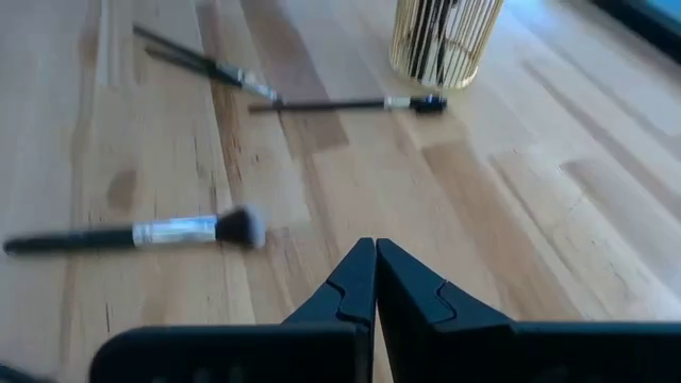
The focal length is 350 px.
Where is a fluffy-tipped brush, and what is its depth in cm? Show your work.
Pixel: (160, 233)
Endpoints: (44, 233), (262, 227)
Apparent span = √((262 - 44)² + (233 - 227)²) = 218 px
Physical span ≈ 12.7 cm
Depth = focal length × physical span / apparent span = 350 × 12.7 / 218 = 20.4 cm
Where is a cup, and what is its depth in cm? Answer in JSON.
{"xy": [442, 38], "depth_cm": 25.6}
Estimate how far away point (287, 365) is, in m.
0.035
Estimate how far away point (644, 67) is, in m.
0.310
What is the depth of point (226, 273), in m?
0.188
